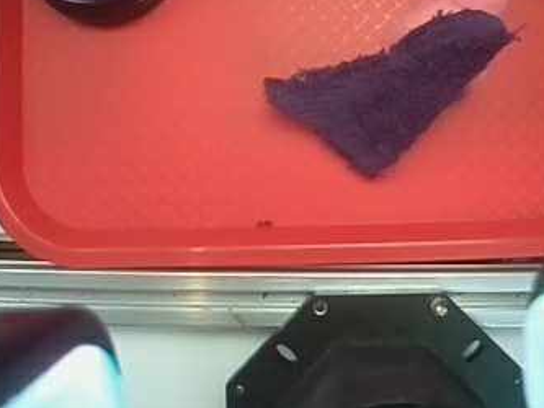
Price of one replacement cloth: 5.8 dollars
Operator: Looking at this photo, what's the depth of the red tray at pixel x=324, y=190 in cm?
Robot: ~29.5cm.
Operator: Please tell me the depth of the point at x=268, y=284 as seen from the camera. (in cm)
Robot: ~30.4cm.
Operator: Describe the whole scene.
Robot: A red tray with a raised rim fills the upper part of the view, and a dark purple piece of cloth lies on it. Below the tray are a silvery metal rail and a black angular plate with screws, on a pale surface. Parts of a dark round object and what looks like the gripper show at the edges.
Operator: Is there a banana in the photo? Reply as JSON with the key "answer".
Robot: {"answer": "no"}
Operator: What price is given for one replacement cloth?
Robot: One replacement cloth costs 5.8 dollars.
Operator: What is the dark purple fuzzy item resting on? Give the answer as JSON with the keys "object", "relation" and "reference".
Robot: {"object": "purple cloth", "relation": "on", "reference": "red tray"}
